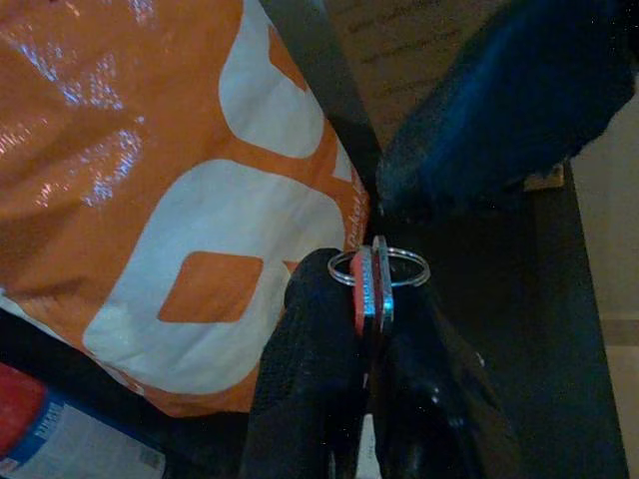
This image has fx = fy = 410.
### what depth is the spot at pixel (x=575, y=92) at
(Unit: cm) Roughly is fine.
8 cm

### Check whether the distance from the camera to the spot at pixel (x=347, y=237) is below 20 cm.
no

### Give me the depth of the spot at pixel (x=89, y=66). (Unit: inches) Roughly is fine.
9 in

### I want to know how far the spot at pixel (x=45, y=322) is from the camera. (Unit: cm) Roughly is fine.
27 cm

